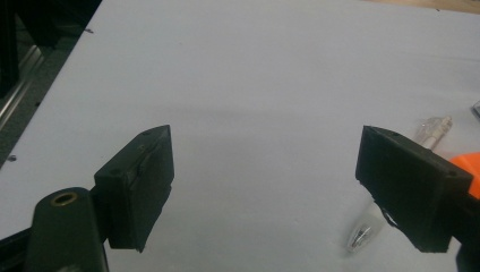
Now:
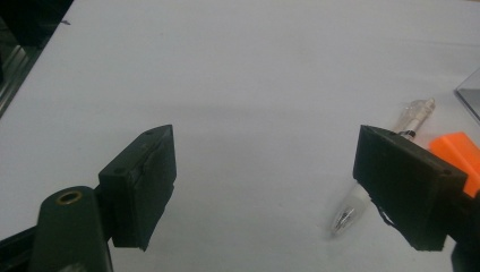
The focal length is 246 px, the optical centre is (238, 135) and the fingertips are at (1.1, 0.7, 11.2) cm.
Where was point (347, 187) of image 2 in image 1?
[362, 204]
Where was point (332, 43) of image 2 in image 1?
[346, 55]
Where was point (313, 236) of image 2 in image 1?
[326, 251]
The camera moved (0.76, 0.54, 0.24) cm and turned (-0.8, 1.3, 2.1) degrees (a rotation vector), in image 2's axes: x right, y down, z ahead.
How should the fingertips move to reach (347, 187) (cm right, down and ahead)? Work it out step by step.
In image 1: (362, 204)
Lens distortion: small, but the parallax is too slight for a reliable depth
Depth: about 14.3 cm
Right of the camera = (x - centre x) * depth / focal length = (347 - 238) * 14.3 / 246 = 6.3 cm
Down from the camera = (y - centre y) * depth / focal length = (187 - 135) * 14.3 / 246 = 3.0 cm
From the fingertips = (right, down, depth) - fingertips = (6.3, 3.0, 14.3) - (1.1, 0.7, 11.2) = (5.2, 2.3, 3.1) cm
Between the fingers? no
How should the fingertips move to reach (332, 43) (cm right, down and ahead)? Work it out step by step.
In image 1: (346, 55)
Lens distortion: small
Corrected for the turn = (346, 55) rotated by (0.8, -1.3, -2.1) degrees = (337, 48)
Shift in x = 337 - 332 = 5 px, too small to triangulate
Depth: about 23.2 cm
Right of the camera = (x - centre x) * depth / focal length = (332 - 238) * 23.2 / 246 = 8.9 cm
Down from the camera = (y - centre y) * depth / focal length = (43 - 135) * 23.2 / 246 = -8.7 cm
From the fingertips = (right, down, depth) - fingertips = (8.9, -8.7, 23.2) - (1.1, 0.7, 11.2) = (7.8, -9.4, 12.0) cm
Between the fingers? no
